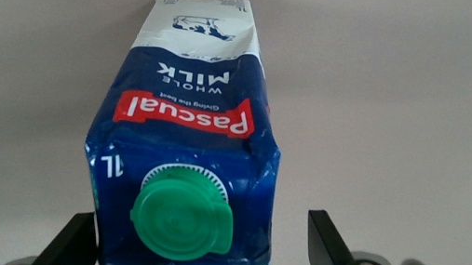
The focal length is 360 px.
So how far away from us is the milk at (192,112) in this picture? 15 centimetres
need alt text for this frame A blue and white Pascual whole milk carton with a green cap on a plain pale surface, with dark gripper fingers at the bottom edge.
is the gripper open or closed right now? The gripper is open, with its two dark fingers apart.
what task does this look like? Probably picking up a carton
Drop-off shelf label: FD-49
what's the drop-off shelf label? The drop-off shelf label is FD-49.
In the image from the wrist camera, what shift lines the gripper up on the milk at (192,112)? left 0 centimetres / up 5 centimetres
